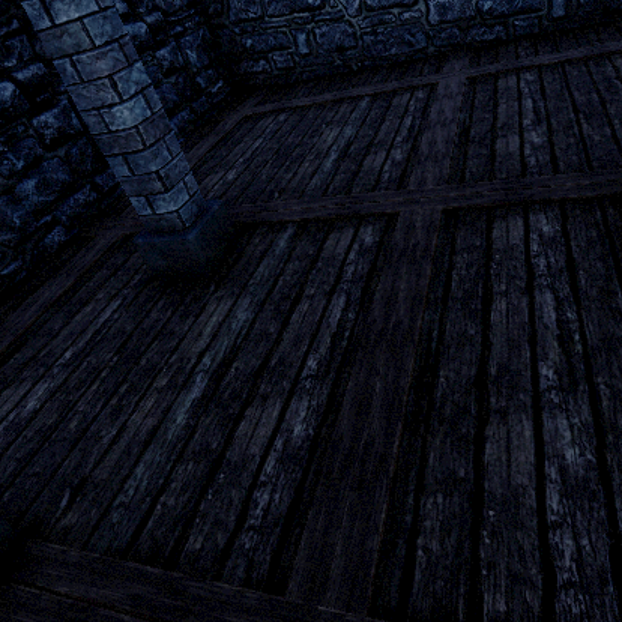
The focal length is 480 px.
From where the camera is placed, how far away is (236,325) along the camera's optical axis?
3119 mm

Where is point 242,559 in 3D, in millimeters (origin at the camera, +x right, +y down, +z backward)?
(-266, 976, -1956)

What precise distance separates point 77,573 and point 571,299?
264 centimetres

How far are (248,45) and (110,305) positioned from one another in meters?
5.50

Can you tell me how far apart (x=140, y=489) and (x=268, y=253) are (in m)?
1.92

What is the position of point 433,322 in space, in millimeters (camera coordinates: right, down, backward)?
(683, 56, -2646)

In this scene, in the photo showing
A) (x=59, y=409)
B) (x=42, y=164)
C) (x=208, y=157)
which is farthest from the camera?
(x=208, y=157)

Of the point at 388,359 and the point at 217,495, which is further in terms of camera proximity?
the point at 388,359

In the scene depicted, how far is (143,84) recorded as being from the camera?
3.05 meters

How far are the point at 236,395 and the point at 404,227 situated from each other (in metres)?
1.68

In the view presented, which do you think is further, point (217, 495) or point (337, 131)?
point (337, 131)

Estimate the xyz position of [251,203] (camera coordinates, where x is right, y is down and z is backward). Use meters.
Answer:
(-0.55, -1.01, -4.48)

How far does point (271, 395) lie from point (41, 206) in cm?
337

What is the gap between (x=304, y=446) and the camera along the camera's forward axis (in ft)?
7.46

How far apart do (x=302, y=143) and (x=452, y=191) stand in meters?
2.30

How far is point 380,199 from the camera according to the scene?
3801mm

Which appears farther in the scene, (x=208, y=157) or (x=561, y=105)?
(x=208, y=157)

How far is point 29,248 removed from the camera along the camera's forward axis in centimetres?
449

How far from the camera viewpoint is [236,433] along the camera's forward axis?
2446 mm

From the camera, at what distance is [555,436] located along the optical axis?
1961 mm

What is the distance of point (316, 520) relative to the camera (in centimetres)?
195

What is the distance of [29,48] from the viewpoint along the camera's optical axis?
4.58 meters

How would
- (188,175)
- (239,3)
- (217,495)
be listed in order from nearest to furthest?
1. (217,495)
2. (188,175)
3. (239,3)
